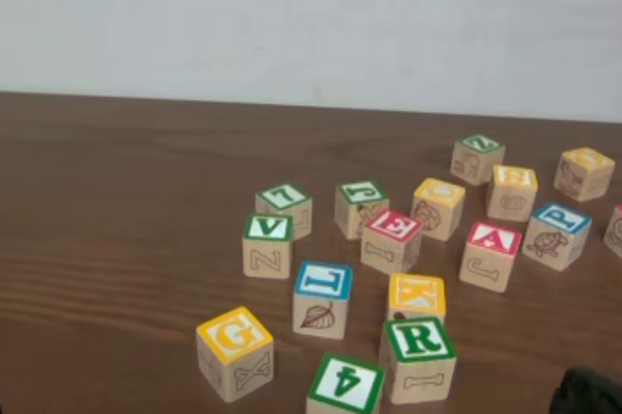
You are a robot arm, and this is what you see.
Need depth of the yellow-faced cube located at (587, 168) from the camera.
17.2 in
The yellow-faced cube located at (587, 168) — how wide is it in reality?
1.6 in
